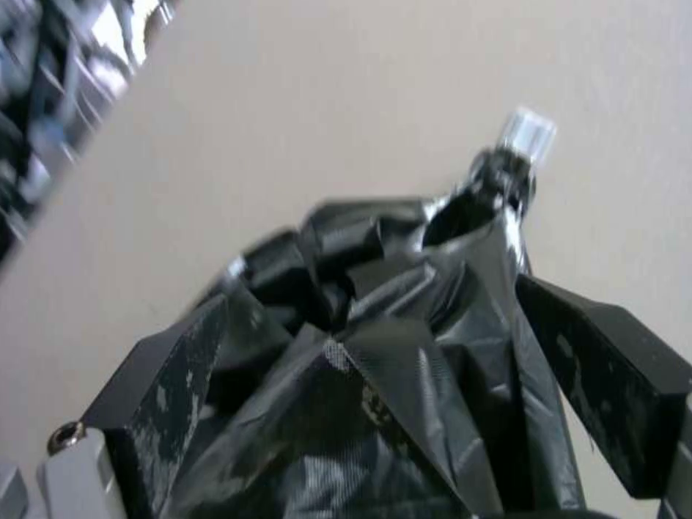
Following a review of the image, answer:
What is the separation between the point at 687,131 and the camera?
321 mm

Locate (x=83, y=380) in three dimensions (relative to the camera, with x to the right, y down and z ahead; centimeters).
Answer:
(-33.0, 11.4, 44.2)

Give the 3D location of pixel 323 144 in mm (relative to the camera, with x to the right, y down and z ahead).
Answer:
(-27, -102, 425)

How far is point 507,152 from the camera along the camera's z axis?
1.090ft

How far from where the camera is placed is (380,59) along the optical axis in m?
0.432

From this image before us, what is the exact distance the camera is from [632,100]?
34.0 cm

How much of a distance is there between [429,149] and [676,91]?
226 millimetres

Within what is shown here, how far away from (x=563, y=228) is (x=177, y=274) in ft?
1.402

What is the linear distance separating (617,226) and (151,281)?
1.675 feet

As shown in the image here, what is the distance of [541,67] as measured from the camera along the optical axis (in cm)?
37.3

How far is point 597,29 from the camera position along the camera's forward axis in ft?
1.203

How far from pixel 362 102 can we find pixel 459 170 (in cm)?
13.2

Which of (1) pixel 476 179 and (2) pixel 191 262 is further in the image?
(2) pixel 191 262

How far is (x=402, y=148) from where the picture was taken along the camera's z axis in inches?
15.56

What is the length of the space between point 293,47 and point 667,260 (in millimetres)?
441

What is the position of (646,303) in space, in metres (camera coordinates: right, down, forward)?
(0.255, 0.028, 0.300)

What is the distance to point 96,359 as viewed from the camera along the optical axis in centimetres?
44.4

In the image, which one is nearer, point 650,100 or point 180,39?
point 650,100

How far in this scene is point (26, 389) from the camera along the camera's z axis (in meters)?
0.465

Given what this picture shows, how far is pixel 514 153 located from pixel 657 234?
131 millimetres
